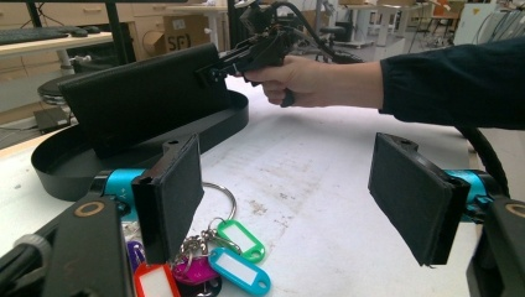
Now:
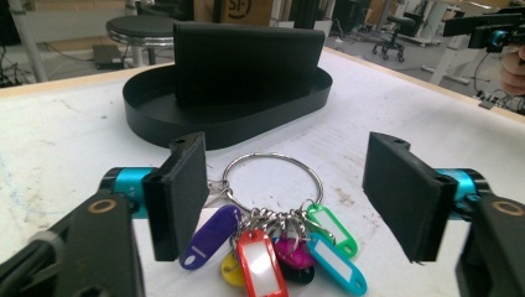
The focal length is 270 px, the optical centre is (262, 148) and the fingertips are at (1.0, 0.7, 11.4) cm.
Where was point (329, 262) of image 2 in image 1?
[231, 271]
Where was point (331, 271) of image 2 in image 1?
[232, 279]
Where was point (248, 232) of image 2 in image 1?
[145, 263]
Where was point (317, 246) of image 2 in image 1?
[220, 259]
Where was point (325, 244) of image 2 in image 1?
[229, 255]
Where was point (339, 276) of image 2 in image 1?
[241, 282]
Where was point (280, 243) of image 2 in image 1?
[180, 265]
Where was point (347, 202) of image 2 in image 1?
[260, 211]
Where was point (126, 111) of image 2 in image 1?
[39, 177]
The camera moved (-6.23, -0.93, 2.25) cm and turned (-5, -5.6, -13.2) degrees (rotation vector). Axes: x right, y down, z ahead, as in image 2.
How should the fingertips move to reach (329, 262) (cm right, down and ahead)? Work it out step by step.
In image 1: (231, 271)
Lens distortion: small
With the camera's turn undone = (231, 271) rotated by (5, 5.6, 13.2) degrees = (235, 236)
Shift in x = 235 - 329 = -94 px
Pixels from centre = 235 - 262 = -27 px
Depth = (focal length · move right - pixels from centre · move ahead) / shift = (270 · (-6.23) - (-27) · 2.25) / (-94) = (-1682.1 - (-60.75)) / (-94) = -1621.35 / (-94) = 17.2 cm
Right of the camera = (x - centre x) · depth / focal length = (329 - 262) · 17.2 / 270 = 4.3 cm
Down from the camera = (y - centre y) · depth / focal length = (262 - 148) · 17.2 / 270 = 7.3 cm
From the fingertips = (right, down, depth) - fingertips = (4.3, 7.3, 17.2) - (1.0, 0.7, 11.4) = (3.3, 6.6, 5.8) cm
If I closed now, would that point be between the fingertips? no
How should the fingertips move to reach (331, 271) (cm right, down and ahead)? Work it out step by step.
In image 1: (232, 279)
Lens distortion: small
With the camera's turn undone = (232, 279) rotated by (5, 5.6, 13.2) degrees = (234, 243)
Shift in x = 234 - 331 = -97 px
Pixels from centre = 234 - 262 = -28 px
Depth = (focal length · move right - pixels from centre · move ahead) / shift = (270 · (-6.23) - (-28) · 2.25) / (-97) = (-1682.1 - (-63)) / (-97) = -1619.1 / (-97) = 16.7 cm
Right of the camera = (x - centre x) · depth / focal length = (331 - 262) · 16.7 / 270 = 4.3 cm
Down from the camera = (y - centre y) · depth / focal length = (271 - 148) · 16.7 / 270 = 7.6 cm
From the fingertips = (right, down, depth) - fingertips = (4.3, 7.6, 16.7) - (1.0, 0.7, 11.4) = (3.3, 6.9, 5.3) cm
If I closed now, would that point be between the fingertips? no
